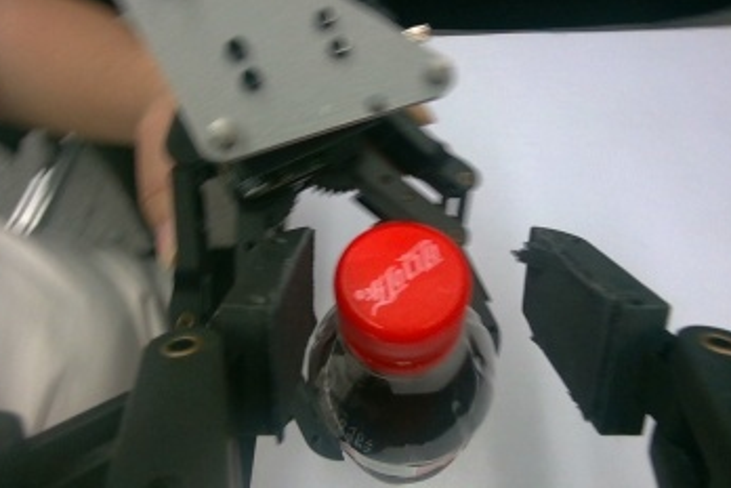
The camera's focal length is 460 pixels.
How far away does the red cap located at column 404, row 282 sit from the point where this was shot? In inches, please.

Roughly 3.9 in from the viewpoint.

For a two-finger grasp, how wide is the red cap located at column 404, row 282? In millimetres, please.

Close to 28 mm.

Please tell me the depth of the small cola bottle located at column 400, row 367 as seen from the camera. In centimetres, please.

Roughly 10.2 cm.

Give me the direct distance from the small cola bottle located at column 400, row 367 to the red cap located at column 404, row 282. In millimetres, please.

Just about 20 mm.

